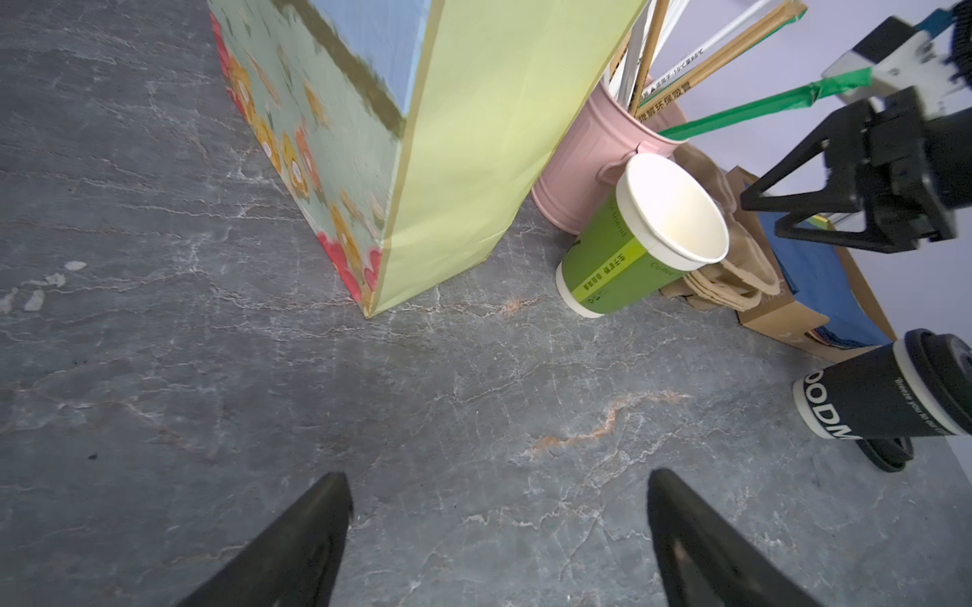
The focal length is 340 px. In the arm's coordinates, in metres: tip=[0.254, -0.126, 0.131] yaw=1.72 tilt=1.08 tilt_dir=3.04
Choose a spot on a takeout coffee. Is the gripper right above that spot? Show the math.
Takeout coffee: at (884, 388)
Where the gripper would land: (399, 513)
Gap right in the picture ≈ 0.402 m
Gap up in the picture ≈ 0.087 m
Picture right, in the arm's axes = (cos(yaw), sin(yaw)) = (cos(1.72), sin(1.72)) = (-0.149, 0.989)
Picture up, in the arm's axes = (-sin(yaw), cos(yaw)) = (-0.989, -0.149)
Move = gap right * picture right + gap up * picture up = 0.402 * (-0.149, 0.989) + 0.087 * (-0.989, -0.149) = (-0.146, 0.385) m
New position = tip + move = (0.254, -0.126) + (-0.146, 0.385) = (0.108, 0.259) m
Distance to move = sqrt((-0.146)^2 + 0.385^2) = 0.412 m
Lined up (within 0.02 m)? 0.412 >= 0.02, so no
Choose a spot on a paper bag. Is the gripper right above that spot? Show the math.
Paper bag: at (474, 132)
Where the gripper would land: (399, 513)
Gap right in the picture ≈ -0.015 m (measured parallel to the ground, though from here the point appears right of the landing spot)
Gap up in the picture ≈ 0.117 m
Picture right, in the arm's axes = (cos(yaw), sin(yaw)) = (cos(1.72), sin(1.72)) = (-0.149, 0.989)
Picture up, in the arm's axes = (-sin(yaw), cos(yaw)) = (-0.989, -0.149)
Move = gap right * picture right + gap up * picture up = -0.015 * (-0.149, 0.989) + 0.117 * (-0.989, -0.149) = (-0.113, -0.032) m
New position = tip + move = (0.254, -0.126) + (-0.113, -0.032) = (0.141, -0.158) m
Distance to move = sqrt((-0.113)^2 + (-0.032)^2) = 0.117 m
Lined up (within 0.02 m)? 0.117 >= 0.02, so no
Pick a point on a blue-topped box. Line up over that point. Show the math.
Blue-topped box: at (778, 315)
Where the gripper would land: (399, 513)
Gap right in the picture ≈ 0.379 m
Gap up in the picture ≈ 0.174 m
Picture right, in the arm's axes = (cos(yaw), sin(yaw)) = (cos(1.72), sin(1.72)) = (-0.149, 0.989)
Picture up, in the arm's axes = (-sin(yaw), cos(yaw)) = (-0.989, -0.149)
Move = gap right * picture right + gap up * picture up = 0.379 * (-0.149, 0.989) + 0.174 * (-0.989, -0.149) = (-0.229, 0.349) m
New position = tip + move = (0.254, -0.126) + (-0.229, 0.349) = (0.025, 0.223) m
Distance to move = sqrt((-0.229)^2 + 0.349^2) = 0.417 m
Already lined up (within 0.02 m)? 0.417 >= 0.02, so no
